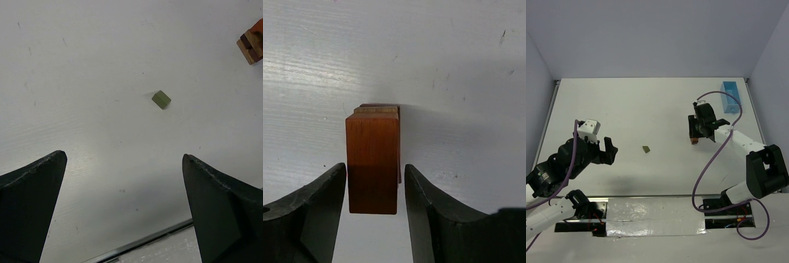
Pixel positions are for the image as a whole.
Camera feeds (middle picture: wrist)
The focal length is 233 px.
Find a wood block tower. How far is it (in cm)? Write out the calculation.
Location: (373, 160)
Endpoints: (347, 159), (399, 159)
Apparent size = 399 − 347 = 52 px
True size ≈ 3.0 cm
Depth = focal length × true size / apparent size = 233 × 3.0 / 52 = 13.4 cm
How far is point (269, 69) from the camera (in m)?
0.20
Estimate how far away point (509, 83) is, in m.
0.19
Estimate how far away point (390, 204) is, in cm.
13.9
